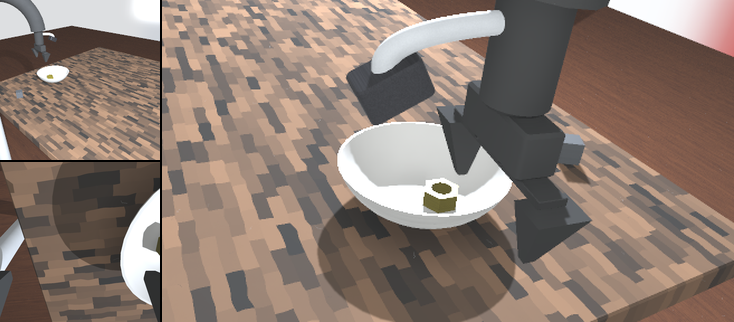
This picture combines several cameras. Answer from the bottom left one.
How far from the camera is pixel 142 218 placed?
0.162 m

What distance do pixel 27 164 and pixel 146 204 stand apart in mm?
116

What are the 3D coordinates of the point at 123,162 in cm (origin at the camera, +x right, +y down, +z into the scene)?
(4.1, -7.6, 15.1)

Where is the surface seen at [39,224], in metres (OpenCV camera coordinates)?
(-0.047, -0.021, 0.181)

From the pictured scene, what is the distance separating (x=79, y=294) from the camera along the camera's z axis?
9.36 inches

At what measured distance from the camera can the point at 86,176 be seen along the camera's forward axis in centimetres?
15.7

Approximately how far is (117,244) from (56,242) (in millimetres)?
75

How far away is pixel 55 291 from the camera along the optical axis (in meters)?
0.234

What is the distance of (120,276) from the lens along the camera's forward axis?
22.1 cm

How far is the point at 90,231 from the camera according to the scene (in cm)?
18.6

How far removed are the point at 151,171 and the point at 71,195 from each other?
0.082 m

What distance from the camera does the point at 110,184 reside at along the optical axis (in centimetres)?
16.1

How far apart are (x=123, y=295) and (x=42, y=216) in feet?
0.549

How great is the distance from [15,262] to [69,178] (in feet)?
4.110

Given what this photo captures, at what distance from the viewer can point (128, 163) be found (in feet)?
0.497

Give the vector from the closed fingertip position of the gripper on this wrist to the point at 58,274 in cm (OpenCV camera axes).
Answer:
(-2.8, 2.0, 10.1)

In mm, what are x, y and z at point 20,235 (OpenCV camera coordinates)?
(-277, -31, 725)

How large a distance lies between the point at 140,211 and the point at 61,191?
82mm

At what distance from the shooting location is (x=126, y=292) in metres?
0.236
